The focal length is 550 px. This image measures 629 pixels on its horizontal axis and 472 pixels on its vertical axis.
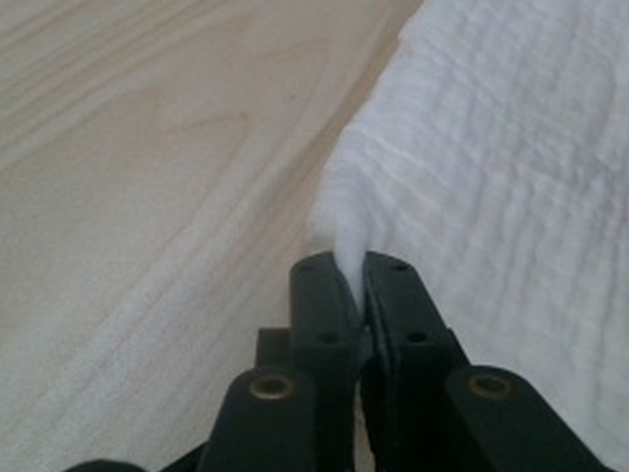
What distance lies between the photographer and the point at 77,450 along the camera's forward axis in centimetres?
9.4

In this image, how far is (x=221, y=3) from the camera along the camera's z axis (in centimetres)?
16.1

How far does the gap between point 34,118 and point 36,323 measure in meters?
0.050

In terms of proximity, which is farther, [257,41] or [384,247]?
[257,41]

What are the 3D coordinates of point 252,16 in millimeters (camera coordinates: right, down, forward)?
(-18, -64, 162)

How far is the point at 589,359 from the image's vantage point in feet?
0.386

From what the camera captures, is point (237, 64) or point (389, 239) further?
point (237, 64)

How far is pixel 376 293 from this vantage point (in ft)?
0.286

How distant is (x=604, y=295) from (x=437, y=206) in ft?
0.152

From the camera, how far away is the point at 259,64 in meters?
0.154

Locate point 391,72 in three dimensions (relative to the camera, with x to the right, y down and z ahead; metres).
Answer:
(0.022, -0.047, 0.162)

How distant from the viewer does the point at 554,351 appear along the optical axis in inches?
4.55

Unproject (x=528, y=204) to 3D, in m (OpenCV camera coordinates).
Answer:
(0.056, -0.008, 0.146)

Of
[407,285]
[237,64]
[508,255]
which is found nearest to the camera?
[407,285]

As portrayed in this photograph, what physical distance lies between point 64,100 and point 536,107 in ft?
0.439

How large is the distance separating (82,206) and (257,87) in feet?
0.190

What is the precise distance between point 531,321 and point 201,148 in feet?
0.280

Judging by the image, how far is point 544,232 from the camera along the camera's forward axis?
0.464ft

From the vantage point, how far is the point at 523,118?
0.553ft

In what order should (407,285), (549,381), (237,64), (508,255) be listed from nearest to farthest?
(407,285)
(549,381)
(508,255)
(237,64)

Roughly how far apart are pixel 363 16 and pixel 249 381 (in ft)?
0.463

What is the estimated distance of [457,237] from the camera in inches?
4.98
